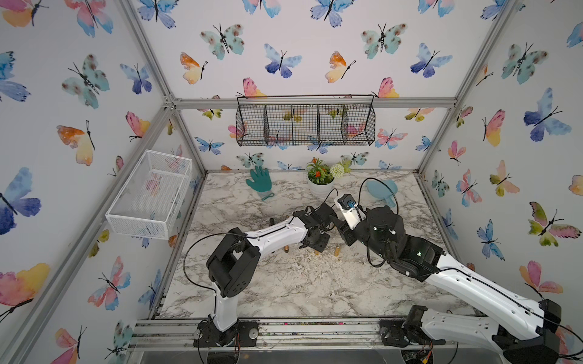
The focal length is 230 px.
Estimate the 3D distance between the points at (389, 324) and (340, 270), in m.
0.237
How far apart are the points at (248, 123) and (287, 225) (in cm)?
60.2
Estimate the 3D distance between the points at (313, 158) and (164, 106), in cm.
63.8
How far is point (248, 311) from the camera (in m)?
0.803
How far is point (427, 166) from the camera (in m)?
1.213
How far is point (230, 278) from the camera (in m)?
0.483
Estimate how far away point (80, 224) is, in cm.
56.8
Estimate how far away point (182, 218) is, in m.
1.087
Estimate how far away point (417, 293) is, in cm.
84.1
